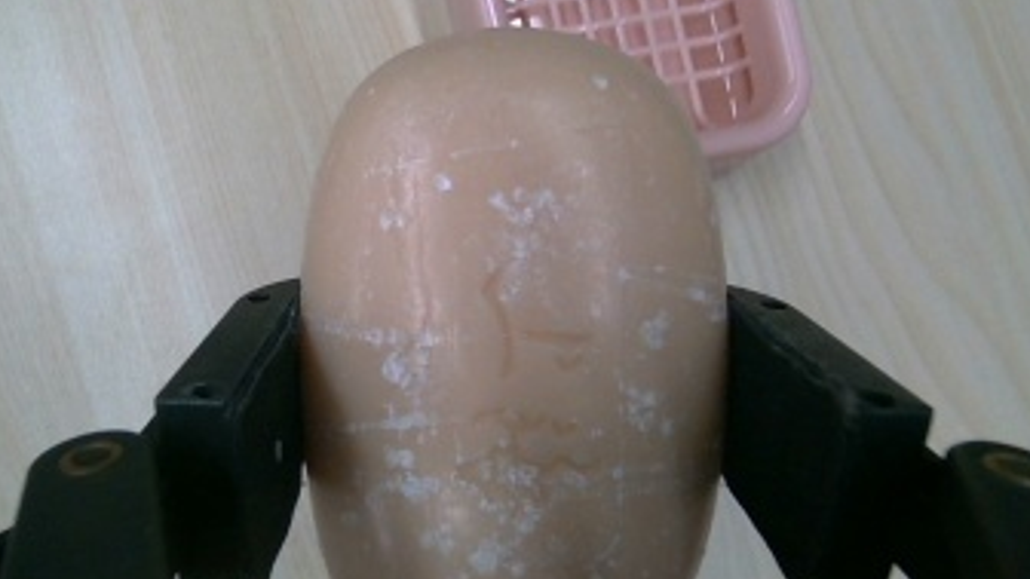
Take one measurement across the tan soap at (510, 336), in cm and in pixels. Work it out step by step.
Actual span ~ 5.0 cm
Endpoints: (305, 336), (724, 336)
Apparent span = 724 - 305 = 419 px
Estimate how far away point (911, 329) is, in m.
0.208
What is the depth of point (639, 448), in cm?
7.3
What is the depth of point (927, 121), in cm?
21.3
